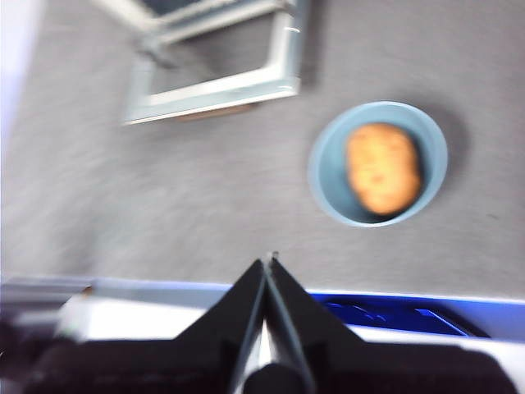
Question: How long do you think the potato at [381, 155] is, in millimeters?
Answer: 87

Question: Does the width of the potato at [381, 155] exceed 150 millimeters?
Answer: no

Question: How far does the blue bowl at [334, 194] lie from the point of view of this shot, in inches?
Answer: 14.8

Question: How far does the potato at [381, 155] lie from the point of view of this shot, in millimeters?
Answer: 334

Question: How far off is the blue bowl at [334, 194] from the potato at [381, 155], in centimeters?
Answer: 6.6

